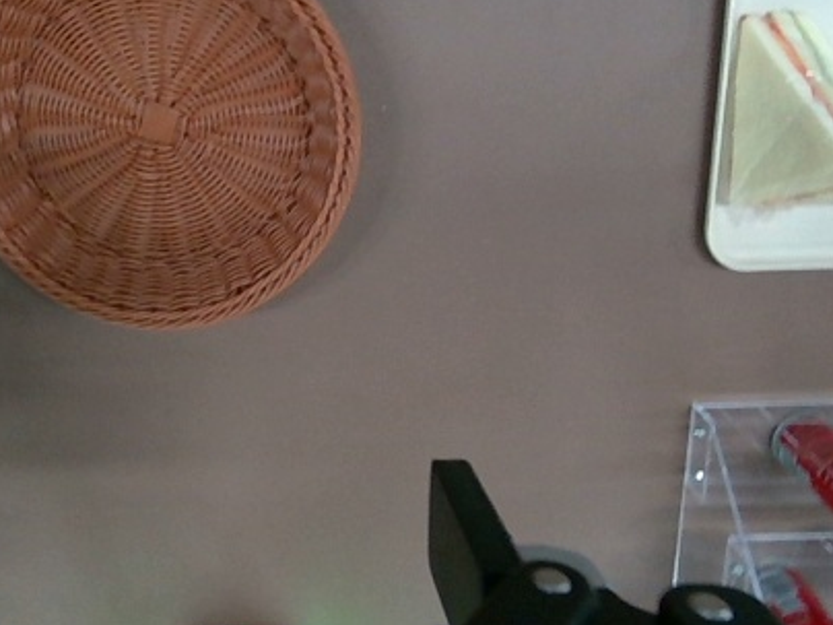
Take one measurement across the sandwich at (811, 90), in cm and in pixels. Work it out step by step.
Real span ~ 13.2 cm
Endpoints: (811, 25), (811, 203)
Span in pixels = 203 - 25 = 178 px
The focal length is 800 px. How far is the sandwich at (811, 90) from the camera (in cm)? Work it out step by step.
Depth = focal length * real span / span in pixels = 800 * 13.2 / 178 = 59.3 cm
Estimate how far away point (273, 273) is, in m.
0.58
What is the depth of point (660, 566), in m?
0.70
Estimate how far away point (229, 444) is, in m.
0.68
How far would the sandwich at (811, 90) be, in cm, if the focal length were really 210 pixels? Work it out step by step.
Depth = focal length * real span / span in pixels = 210 * 13.2 / 178 = 15.6 cm
